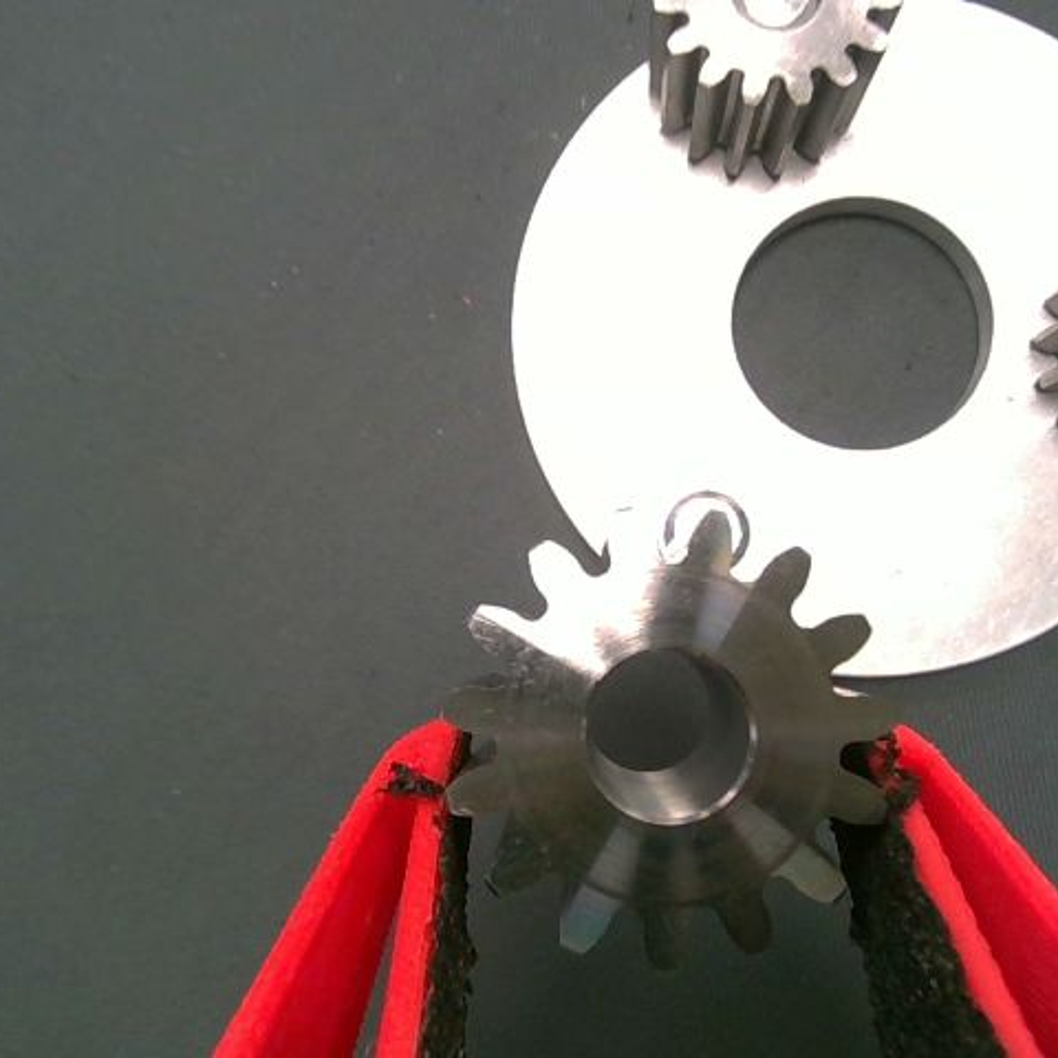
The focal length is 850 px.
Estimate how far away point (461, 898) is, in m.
0.08
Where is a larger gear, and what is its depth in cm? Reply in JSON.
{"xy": [688, 827], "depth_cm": 7.5}
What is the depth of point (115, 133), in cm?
19.3
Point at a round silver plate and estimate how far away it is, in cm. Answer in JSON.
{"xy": [973, 534], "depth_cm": 16.8}
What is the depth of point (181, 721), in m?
0.18
